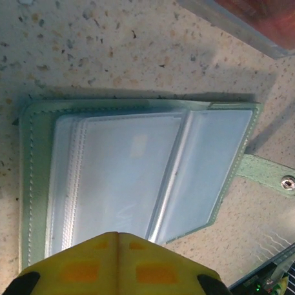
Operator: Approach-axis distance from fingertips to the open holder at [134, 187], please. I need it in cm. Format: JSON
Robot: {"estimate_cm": 3.5}
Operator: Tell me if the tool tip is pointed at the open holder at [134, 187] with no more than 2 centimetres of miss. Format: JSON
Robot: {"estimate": true}
